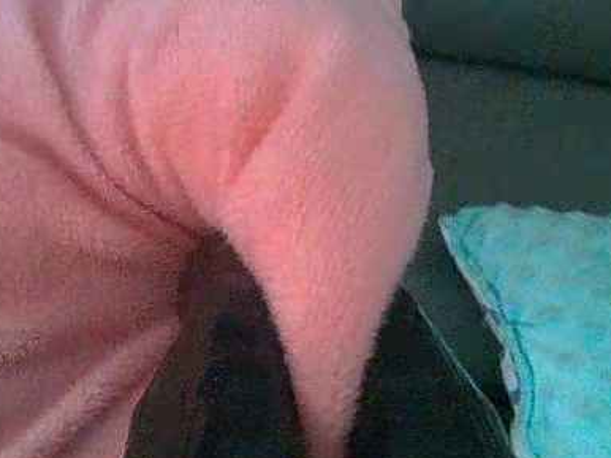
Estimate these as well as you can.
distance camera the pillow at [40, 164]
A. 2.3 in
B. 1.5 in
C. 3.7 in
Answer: C. 3.7 in
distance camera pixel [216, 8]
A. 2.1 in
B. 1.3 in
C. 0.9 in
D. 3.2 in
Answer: D. 3.2 in
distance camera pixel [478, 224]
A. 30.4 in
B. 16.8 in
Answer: B. 16.8 in
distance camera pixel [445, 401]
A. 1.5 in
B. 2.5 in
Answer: B. 2.5 in
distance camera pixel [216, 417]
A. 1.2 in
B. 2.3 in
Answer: B. 2.3 in
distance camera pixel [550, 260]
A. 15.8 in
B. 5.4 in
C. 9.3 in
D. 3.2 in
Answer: A. 15.8 in
